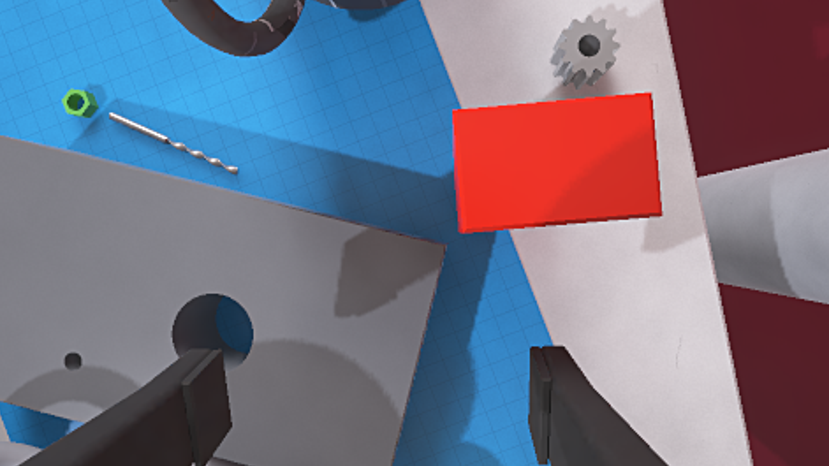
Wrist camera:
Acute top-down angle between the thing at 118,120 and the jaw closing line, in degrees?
25°
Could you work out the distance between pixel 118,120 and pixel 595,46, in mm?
184mm
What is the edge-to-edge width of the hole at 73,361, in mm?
6mm
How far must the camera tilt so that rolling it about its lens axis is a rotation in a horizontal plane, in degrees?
5°
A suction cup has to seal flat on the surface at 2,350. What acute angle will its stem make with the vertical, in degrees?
0°
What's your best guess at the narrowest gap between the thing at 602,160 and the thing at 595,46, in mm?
32mm
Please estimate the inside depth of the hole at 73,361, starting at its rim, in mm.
5mm
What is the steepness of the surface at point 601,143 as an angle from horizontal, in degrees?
0°
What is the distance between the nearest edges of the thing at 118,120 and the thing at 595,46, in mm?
128mm
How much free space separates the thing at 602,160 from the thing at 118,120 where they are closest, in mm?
84mm
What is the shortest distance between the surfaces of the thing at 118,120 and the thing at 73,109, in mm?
7mm
